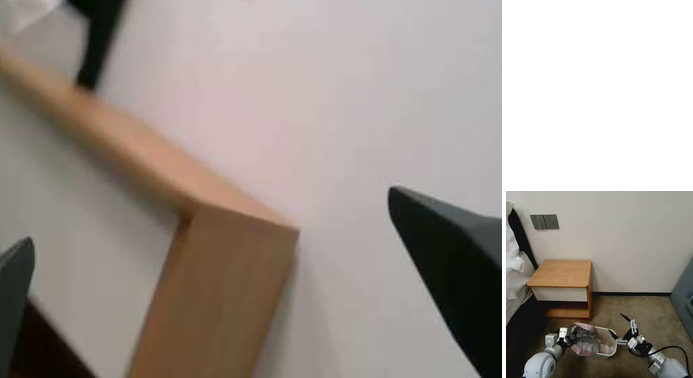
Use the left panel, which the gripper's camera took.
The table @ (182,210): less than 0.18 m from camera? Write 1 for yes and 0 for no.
0

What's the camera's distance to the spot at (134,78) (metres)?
That's 0.846 m.

